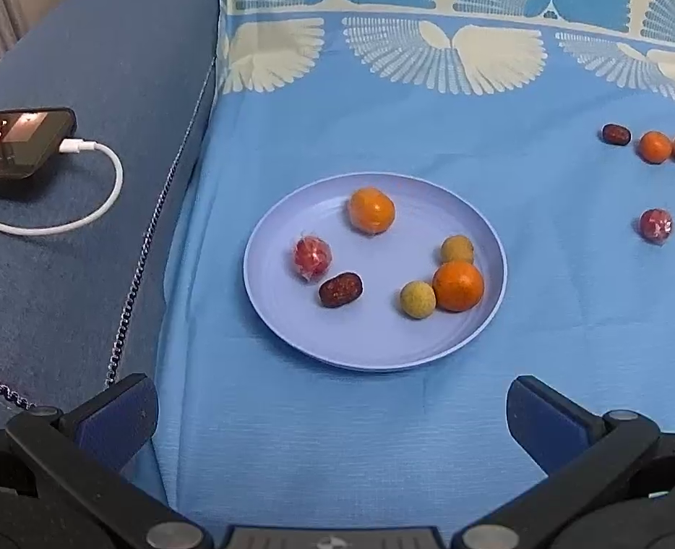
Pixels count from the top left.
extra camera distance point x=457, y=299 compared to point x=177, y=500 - 8.1 cm
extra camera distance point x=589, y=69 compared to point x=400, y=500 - 31.6 cm
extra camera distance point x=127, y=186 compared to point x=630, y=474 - 29.5 cm
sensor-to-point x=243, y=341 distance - 38.2 cm
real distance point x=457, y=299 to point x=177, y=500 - 23.5 cm
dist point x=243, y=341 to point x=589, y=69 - 57.0 cm
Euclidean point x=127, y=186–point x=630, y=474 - 37.2 cm
